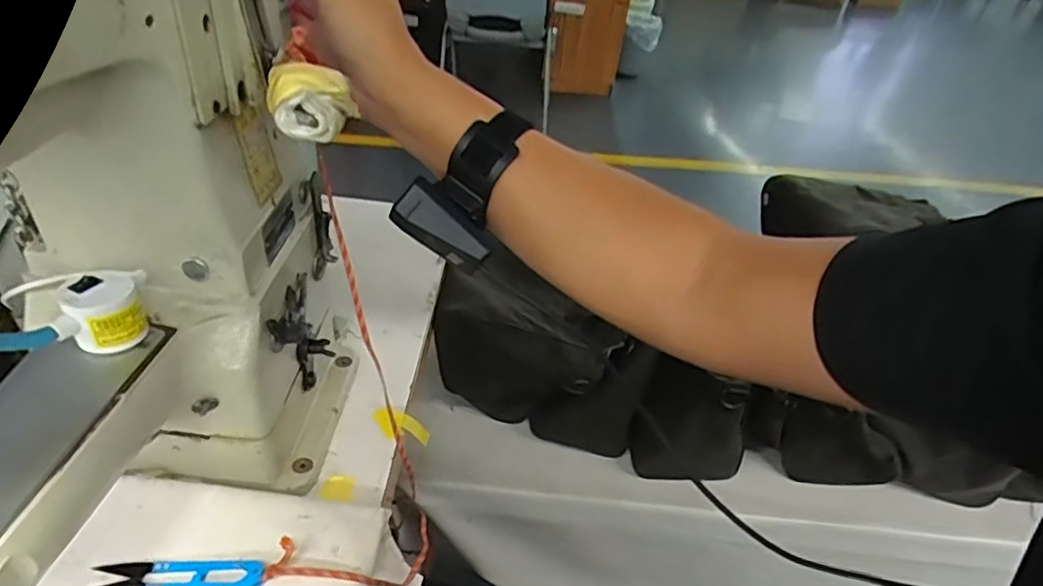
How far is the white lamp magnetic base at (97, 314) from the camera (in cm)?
33.0
